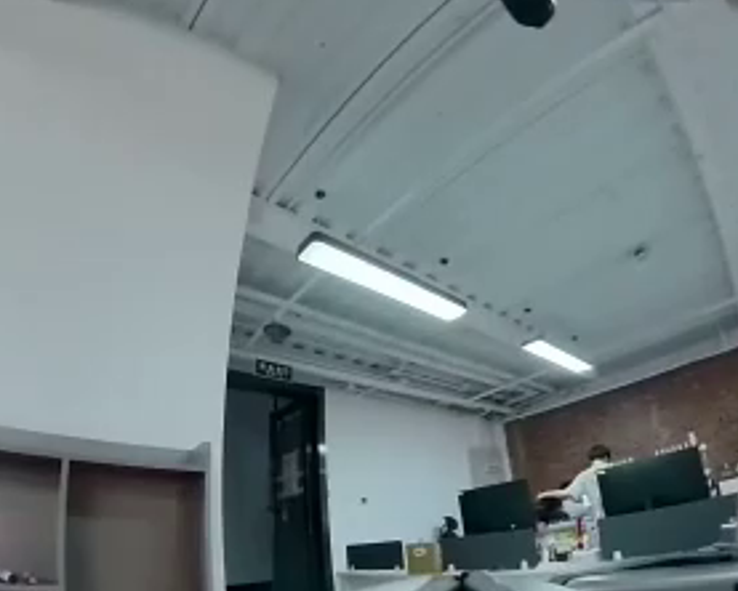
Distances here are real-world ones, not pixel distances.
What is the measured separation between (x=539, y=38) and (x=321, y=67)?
0.912 meters

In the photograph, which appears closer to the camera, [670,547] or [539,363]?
[670,547]

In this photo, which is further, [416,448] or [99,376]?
[416,448]

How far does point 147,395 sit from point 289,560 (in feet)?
11.318

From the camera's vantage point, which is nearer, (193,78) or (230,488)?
(193,78)

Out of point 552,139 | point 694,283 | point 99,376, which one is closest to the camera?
point 99,376

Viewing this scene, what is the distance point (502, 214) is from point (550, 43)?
42.06 inches

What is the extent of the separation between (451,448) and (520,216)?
309.4 centimetres

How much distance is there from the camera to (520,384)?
4179 millimetres

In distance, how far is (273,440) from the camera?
13.003 ft

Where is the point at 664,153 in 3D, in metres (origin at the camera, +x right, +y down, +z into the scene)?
(1.603, -0.909, 1.922)

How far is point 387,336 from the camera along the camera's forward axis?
345.4 cm

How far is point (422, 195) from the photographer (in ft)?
7.648

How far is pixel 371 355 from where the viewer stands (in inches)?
151.51

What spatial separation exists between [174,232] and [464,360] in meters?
3.256

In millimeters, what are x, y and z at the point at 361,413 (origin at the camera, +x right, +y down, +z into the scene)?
(-110, 1230, 4130)

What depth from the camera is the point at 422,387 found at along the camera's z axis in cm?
429.0

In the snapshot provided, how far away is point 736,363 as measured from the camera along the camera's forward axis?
3157mm

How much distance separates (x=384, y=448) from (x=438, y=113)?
328.5cm

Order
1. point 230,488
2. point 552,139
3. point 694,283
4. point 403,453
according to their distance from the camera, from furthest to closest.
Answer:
point 403,453, point 230,488, point 694,283, point 552,139

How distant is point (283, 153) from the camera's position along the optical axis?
209.0cm

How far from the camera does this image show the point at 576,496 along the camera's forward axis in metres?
3.118

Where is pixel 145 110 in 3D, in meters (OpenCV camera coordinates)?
(-0.693, -0.585, 1.216)
